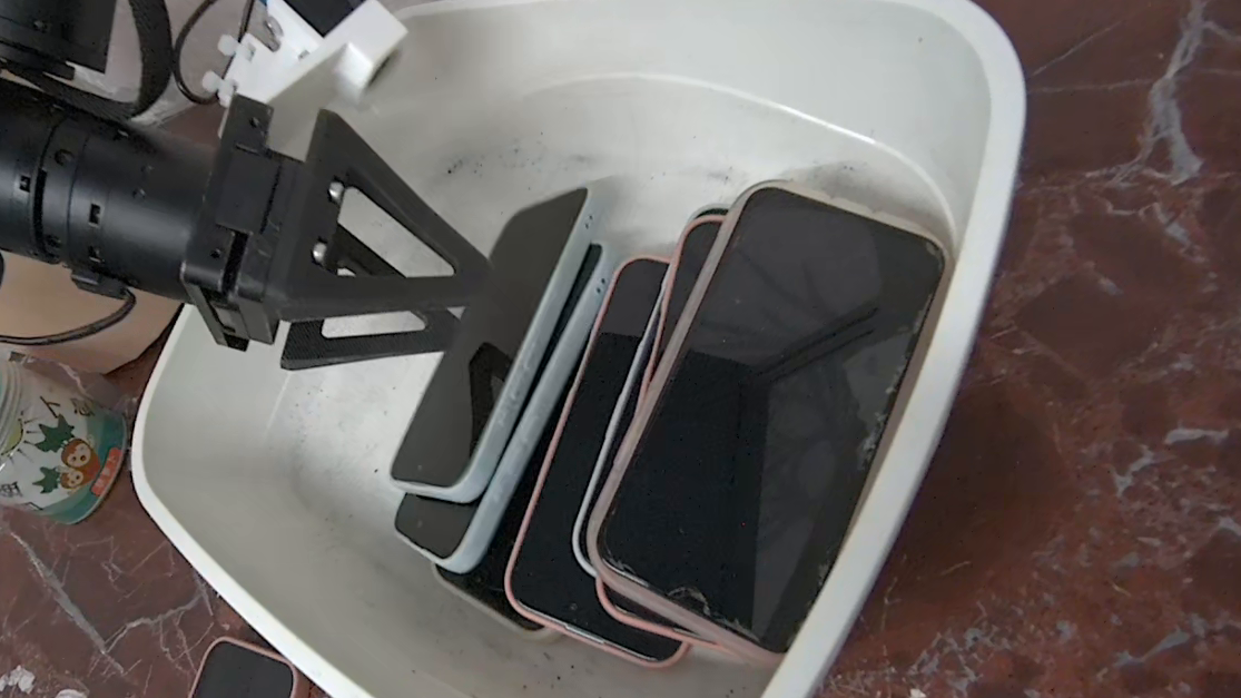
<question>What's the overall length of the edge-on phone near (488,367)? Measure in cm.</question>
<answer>14.4 cm</answer>
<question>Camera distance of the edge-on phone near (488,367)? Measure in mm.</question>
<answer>319 mm</answer>
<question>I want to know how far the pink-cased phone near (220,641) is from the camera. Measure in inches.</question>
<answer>15.7 in</answer>
